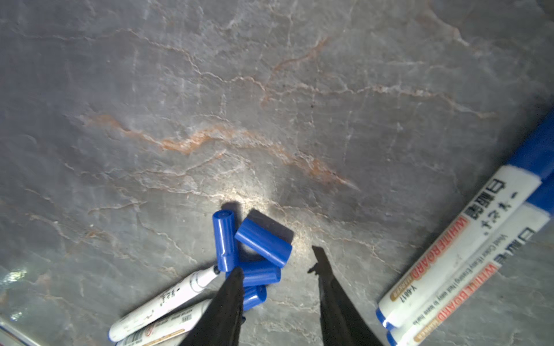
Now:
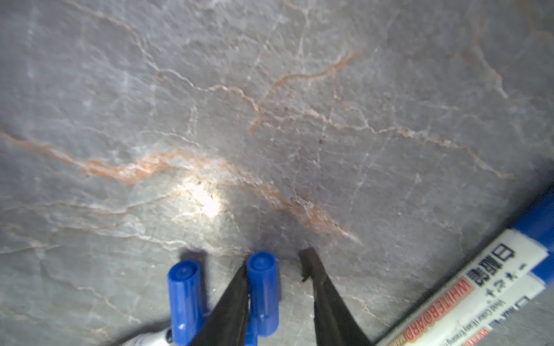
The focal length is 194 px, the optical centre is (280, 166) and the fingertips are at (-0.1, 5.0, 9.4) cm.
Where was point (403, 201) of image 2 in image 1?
[390, 148]
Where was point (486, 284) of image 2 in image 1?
[480, 216]
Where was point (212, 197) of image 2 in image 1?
[239, 158]
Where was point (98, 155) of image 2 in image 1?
[168, 135]
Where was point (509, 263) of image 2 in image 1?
[500, 193]
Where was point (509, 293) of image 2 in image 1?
[509, 225]
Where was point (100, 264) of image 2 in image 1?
[170, 214]
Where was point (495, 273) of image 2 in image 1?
[488, 205]
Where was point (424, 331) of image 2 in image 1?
[427, 268]
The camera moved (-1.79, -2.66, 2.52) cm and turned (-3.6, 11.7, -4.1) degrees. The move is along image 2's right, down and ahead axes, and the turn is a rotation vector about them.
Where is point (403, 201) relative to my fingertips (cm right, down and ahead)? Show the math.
In image 1: (390, 148)
Lens distortion: small
Corrected for the turn = (390, 148) rotated by (3.6, -11.7, 4.1) degrees = (344, 144)
Disparity in x = 344 - 403 = -59 px
Pixels from centre = 344 - 280 = 64 px
Depth = (focal length × move right - pixels from centre × move ahead) / disparity = (194 × (-1.79) - 64 × 2.52) / (-59) = (-347.26 - 161.28) / (-59) = -508.54 / (-59) = 8.6 cm
Right of the camera = (x - centre x) × depth / focal length = (403 - 280) × 8.6 / 194 = 5.5 cm
Down from the camera = (y - centre y) × depth / focal length = (201 - 166) × 8.6 / 194 = 1.6 cm
Offset = (right, down, depth) - fingertips = (5.5, 1.6, 8.6) - (-0.1, 5.0, 9.4) = (5.6, -3.4, -0.8) cm
Between the fingers? no
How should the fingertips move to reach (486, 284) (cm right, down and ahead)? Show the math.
In image 1: (480, 216)
Lens distortion: small
Corrected for the turn = (480, 216) rotated by (3.6, -11.7, 4.1) degrees = (407, 207)
Disparity in x = 407 - 486 = -79 px
Pixels from centre = 407 - 280 = 127 px
Depth = (focal length × move right - pixels from centre × move ahead) / disparity = (194 × (-1.79) - 127 × 2.52) / (-79) = (-347.26 - 320.04) / (-79) = -667.3 / (-79) = 8.4 cm
Right of the camera ≈ 8.9 cm
Down from the camera ≈ 4.8 cm
Offset = (right, down, depth) - fingertips = (8.9, 4.8, 8.4) - (-0.1, 5.0, 9.4) = (9.0, -0.2, -1.0) cm
Between the fingers? no
